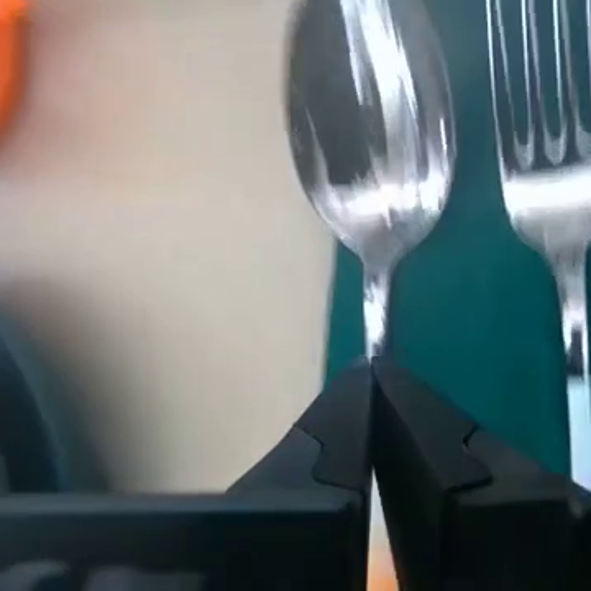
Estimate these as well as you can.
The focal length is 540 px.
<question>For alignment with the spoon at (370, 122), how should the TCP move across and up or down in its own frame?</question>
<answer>left by 0.1 inches; up by 2.0 inches</answer>
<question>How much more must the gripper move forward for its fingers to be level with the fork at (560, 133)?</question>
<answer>1.0 inches</answer>
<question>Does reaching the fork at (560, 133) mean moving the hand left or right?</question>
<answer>right</answer>
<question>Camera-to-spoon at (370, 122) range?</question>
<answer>4.7 inches</answer>
